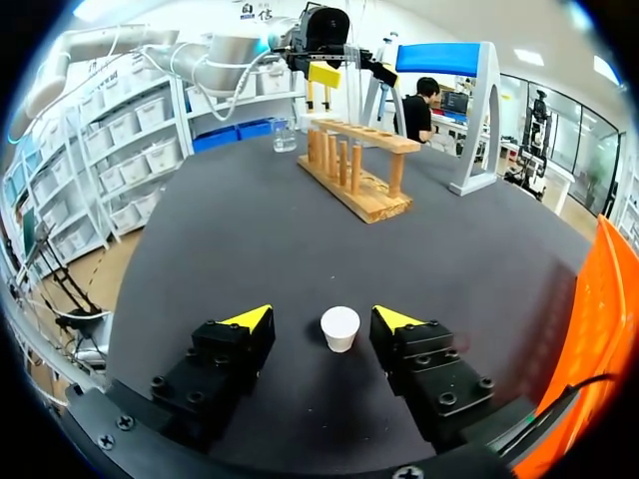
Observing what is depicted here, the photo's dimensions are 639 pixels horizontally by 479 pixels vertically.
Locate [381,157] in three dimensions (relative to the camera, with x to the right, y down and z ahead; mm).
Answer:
(125, -163, 420)

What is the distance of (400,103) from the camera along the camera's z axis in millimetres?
451

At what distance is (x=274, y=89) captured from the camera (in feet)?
4.946

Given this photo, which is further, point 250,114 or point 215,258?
point 250,114

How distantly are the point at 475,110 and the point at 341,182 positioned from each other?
0.789ft

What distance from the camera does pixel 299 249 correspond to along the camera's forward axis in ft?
0.654

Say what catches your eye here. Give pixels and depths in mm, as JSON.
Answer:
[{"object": "stopper", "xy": [339, 326], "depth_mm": 106}]

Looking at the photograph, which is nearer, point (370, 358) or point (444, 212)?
point (370, 358)

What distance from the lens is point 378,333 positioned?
0.100m

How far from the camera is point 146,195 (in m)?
1.506

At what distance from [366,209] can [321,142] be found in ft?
0.472

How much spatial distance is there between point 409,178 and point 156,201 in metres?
2.166

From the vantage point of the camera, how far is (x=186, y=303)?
0.488 feet

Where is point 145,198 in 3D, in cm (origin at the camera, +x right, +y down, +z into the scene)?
(-170.6, -33.7, 145.6)

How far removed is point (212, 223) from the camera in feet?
0.811

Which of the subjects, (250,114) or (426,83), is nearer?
(426,83)

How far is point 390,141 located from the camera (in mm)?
195

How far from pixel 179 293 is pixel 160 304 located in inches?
0.97
